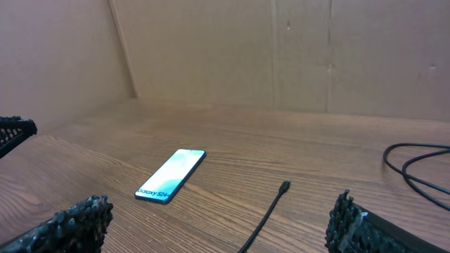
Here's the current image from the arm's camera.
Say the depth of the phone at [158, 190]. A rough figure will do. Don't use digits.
Forty-one centimetres
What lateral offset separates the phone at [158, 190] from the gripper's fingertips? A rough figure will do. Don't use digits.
Twelve centimetres to the left
